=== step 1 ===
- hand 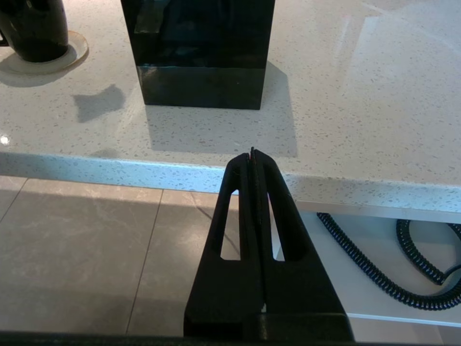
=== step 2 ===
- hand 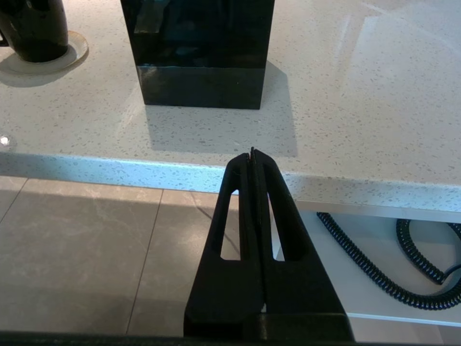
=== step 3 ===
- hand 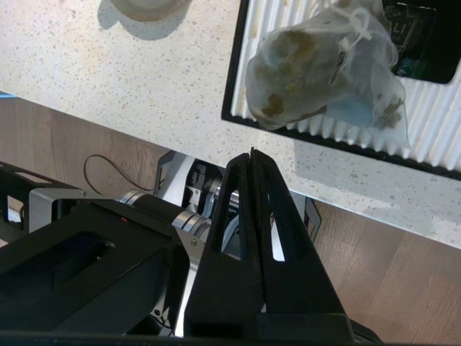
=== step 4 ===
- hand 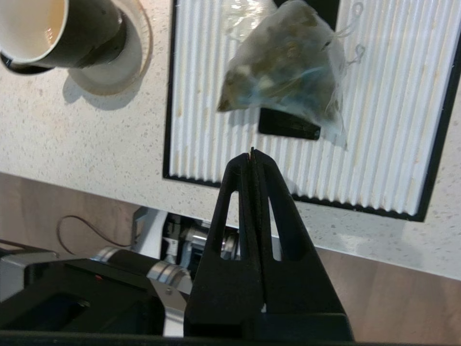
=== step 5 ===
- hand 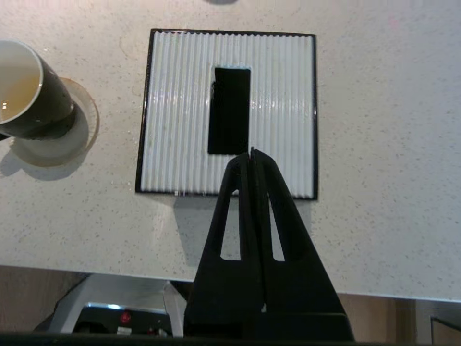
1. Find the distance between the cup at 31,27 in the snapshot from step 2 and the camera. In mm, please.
Close to 360 millimeters.
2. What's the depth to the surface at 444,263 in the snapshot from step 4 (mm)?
The depth is 279 millimeters.
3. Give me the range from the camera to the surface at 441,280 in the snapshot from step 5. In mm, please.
Around 360 millimeters.
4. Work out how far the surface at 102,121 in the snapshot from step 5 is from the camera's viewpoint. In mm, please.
I'd say 394 millimeters.
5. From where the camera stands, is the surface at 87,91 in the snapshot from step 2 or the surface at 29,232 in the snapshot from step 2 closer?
The surface at 87,91 in the snapshot from step 2 is closer to the camera.
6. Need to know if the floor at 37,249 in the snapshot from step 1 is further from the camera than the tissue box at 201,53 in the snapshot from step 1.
Yes.
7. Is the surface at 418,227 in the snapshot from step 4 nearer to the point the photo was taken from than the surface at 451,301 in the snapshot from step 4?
Yes.
